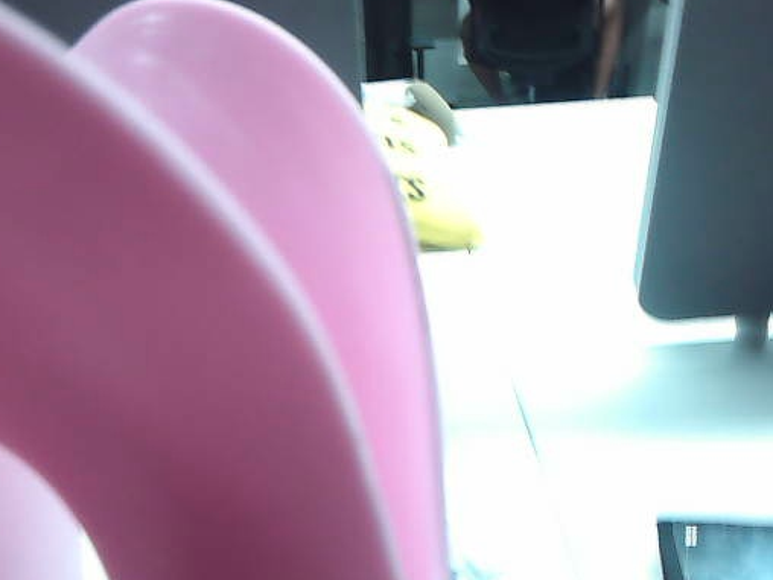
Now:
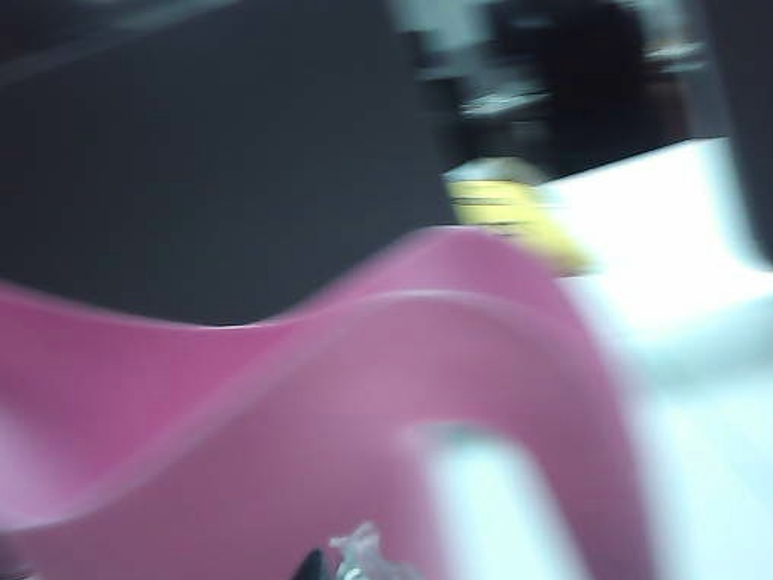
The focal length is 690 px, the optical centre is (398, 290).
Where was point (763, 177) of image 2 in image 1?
[684, 229]
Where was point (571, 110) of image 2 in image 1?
[522, 0]
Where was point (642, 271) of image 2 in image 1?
[542, 264]
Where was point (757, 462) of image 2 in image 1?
[594, 562]
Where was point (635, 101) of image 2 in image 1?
[587, 7]
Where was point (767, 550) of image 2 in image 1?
out of view
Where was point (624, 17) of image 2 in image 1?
out of view
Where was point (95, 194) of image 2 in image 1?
out of view
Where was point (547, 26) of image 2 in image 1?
out of view
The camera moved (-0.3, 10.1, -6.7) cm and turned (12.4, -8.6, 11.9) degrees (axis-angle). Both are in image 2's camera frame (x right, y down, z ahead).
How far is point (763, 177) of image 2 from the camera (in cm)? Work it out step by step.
In image 1: (684, 229)
Lens distortion: small
With the camera's turn undone = (684, 229) rotated by (-12.4, 8.6, -11.9) degrees = (807, 306)
Parallax in y = 306 − 177 = 129 px
Pixels from centre = 306 − 290 = 16 px
Depth = (focal length × move down − pixels from centre × move ahead) / parallax = (690 × 10.1 − 16 × (-6.7)) / 129 = (6969 − (-107.2)) / 129 = 7076.2 / 129 = 54.9 cm
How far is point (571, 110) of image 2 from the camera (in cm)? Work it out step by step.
In image 1: (522, 0)
Lens distortion: small
With the camera's turn undone = (522, 0) rotated by (-12.4, 8.6, -11.9) degrees = (574, 128)
Parallax in y = 128 − 110 = 18 px
Pixels from centre = 128 − 290 = -162 px
Depth = (focal length × move down − pixels from centre × move ahead) / parallax = (690 × 10.1 − (-162) × (-6.7)) / 18 = (6969 − 1085.4) / 18 = 5883.6 / 18 = 326.9 cm
